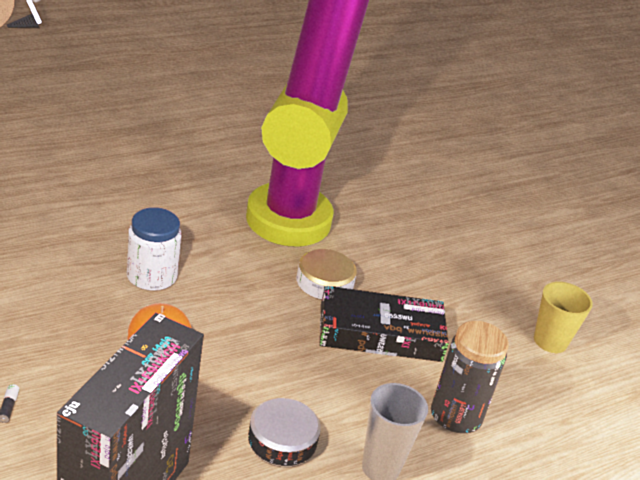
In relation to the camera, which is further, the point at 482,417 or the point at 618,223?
the point at 618,223

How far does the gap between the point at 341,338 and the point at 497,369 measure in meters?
0.237

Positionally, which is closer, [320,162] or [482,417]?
[482,417]

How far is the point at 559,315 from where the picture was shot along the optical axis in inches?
54.45

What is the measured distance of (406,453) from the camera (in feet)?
3.822

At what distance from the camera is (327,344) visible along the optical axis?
1364mm

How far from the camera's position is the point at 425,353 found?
1370mm

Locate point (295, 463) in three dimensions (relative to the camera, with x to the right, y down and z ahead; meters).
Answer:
(-0.029, 0.264, 1.185)

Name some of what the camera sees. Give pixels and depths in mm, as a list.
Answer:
- box (383, 324): 1366 mm
- can (324, 271): 1443 mm

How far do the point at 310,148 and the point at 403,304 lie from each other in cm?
25.9

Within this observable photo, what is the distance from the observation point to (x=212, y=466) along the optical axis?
46.14 inches

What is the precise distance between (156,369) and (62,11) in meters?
1.266

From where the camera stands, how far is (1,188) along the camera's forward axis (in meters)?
1.538

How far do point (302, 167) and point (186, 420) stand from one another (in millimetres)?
483

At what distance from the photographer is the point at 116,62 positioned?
191.5 cm

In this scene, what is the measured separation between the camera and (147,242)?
1353 millimetres

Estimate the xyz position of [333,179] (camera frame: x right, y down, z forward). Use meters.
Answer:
(0.023, -0.103, 1.707)

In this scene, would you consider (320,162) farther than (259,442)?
Yes
